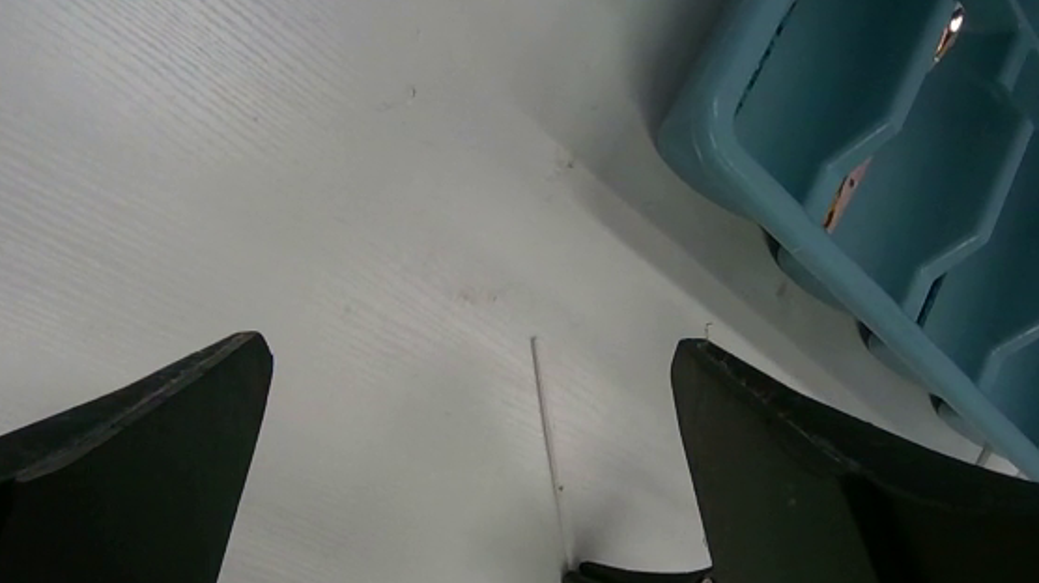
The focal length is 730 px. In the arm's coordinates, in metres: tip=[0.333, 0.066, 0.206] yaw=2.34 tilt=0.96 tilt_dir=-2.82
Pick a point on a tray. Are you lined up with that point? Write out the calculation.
Tray: at (712, 126)
Where the gripper would land, going straight down: (251, 284)
Offset right in the picture ≈ 0.171 m
Offset up in the picture ≈ 0.069 m
Picture right, in the arm's axes = (cos(yaw), sin(yaw)) = (cos(2.34), sin(2.34)) = (-0.696, 0.718)
Picture up, in the arm's axes = (-sin(yaw), cos(yaw)) = (-0.718, -0.696)
Move = offset right * picture right + offset up * picture up = 0.171 * (-0.696, 0.718) + 0.069 * (-0.718, -0.696) = (-0.169, 0.075) m
Target = tip + move = (0.333, 0.066) + (-0.169, 0.075) = (0.164, 0.141) m
Length of the move = sqrt((-0.169)^2 + 0.075^2) = 0.185 m
Lined up (within 0.02 m)? 0.185 >= 0.02, so no
